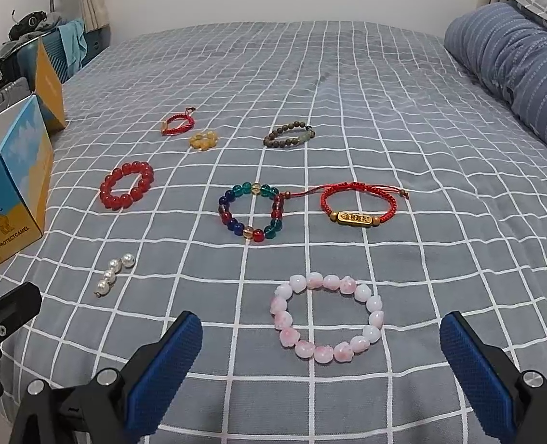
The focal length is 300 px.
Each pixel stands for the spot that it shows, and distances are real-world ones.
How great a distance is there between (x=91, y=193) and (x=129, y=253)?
0.432ft

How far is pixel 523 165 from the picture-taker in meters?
0.302

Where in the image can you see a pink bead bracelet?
(328, 324)

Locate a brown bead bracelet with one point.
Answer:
[287, 135]

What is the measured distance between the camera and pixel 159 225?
0.266m

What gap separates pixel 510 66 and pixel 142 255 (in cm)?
80.9

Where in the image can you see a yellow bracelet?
(203,139)

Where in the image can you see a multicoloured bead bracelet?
[251,211]

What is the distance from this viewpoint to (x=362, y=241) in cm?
23.8

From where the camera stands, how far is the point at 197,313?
0.650 ft

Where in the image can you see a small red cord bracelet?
(176, 123)

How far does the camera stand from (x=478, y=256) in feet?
0.706

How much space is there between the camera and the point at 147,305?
0.668 feet

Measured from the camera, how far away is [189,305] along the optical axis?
20.3 centimetres

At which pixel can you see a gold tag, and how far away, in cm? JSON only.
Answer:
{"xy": [354, 219], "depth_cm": 25.1}

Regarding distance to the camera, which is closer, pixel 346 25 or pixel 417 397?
pixel 417 397

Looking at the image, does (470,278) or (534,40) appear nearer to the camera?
(470,278)

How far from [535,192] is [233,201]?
363 mm

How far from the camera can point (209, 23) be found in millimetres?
1042

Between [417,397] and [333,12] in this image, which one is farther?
[333,12]

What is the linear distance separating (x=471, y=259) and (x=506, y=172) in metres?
0.183

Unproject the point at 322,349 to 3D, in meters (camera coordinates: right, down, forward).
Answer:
(0.028, 0.079, 0.170)

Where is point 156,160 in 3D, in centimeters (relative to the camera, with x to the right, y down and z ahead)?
(-15.1, -7.8, 35.2)
